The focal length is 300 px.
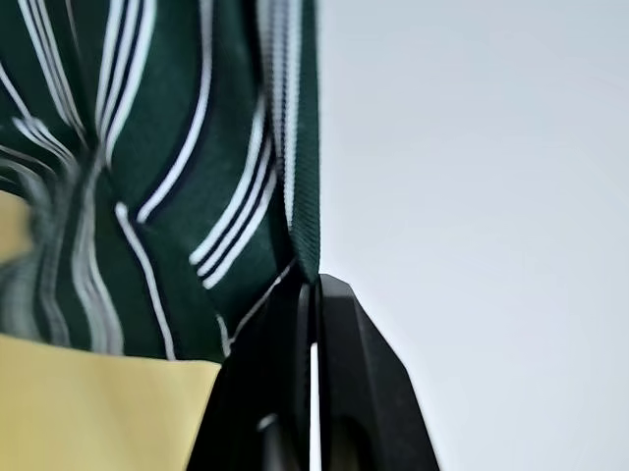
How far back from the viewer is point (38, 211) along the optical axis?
0.539 ft

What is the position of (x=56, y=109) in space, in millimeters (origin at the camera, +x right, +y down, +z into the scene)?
(-130, -73, 149)

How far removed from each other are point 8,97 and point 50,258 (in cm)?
8.5

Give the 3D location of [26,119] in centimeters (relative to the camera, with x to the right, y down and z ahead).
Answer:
(-14.8, -6.9, 15.0)

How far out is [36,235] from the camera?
0.165 metres

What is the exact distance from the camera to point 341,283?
3.29 inches

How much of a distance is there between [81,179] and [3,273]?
7.3 centimetres

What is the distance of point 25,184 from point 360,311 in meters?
0.201

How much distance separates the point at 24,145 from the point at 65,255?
6.2 centimetres

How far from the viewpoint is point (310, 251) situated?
0.270 ft

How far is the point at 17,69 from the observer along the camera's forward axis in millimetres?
146

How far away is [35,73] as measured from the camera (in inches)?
5.76

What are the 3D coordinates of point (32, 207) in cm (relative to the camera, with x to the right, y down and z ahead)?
(-15.7, -2.5, 16.5)

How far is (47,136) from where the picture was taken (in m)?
0.153

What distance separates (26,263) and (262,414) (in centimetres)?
18.5

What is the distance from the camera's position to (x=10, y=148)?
156 millimetres

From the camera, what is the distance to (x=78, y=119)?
148mm
